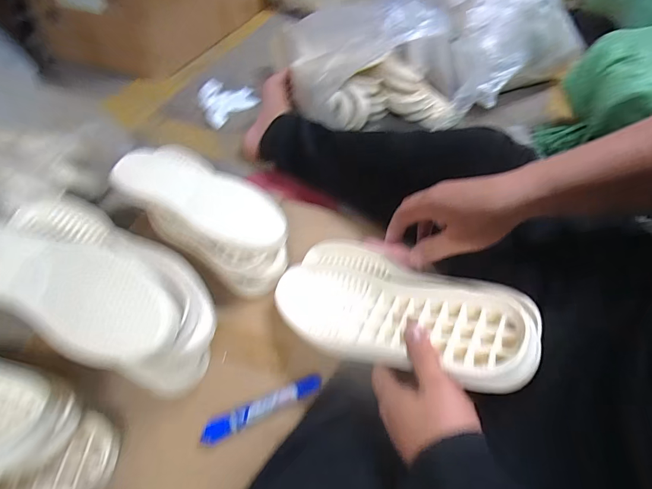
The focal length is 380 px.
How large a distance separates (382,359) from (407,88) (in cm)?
61.7

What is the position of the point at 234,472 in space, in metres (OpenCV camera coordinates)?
(-0.096, 0.238, 0.394)

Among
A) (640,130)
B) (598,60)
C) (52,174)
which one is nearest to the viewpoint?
(640,130)

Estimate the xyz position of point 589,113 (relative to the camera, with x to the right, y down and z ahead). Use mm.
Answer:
(469, -234, 671)

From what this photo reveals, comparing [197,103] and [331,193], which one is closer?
[331,193]

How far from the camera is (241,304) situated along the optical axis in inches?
19.83

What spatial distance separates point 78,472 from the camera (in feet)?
1.199

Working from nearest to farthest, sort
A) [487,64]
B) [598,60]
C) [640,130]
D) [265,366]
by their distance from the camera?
[640,130]
[265,366]
[598,60]
[487,64]

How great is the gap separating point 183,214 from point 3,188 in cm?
23.9

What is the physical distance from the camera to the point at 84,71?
2.776 feet

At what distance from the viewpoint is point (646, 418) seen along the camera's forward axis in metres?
0.241

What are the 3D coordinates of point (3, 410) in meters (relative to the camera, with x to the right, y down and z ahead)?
(-0.293, 0.151, 0.343)

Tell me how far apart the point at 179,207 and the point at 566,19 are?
0.951 meters

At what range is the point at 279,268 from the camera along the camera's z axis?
506mm

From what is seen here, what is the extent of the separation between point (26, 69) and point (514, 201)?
87.4 cm

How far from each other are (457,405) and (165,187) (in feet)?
1.508

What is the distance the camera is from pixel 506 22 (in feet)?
2.529

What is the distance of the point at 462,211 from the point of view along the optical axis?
343mm

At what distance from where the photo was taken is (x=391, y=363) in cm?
35.2

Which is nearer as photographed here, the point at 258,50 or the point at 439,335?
the point at 439,335

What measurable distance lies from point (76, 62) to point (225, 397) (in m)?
0.832

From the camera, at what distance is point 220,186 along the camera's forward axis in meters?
0.535

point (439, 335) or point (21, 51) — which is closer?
point (439, 335)
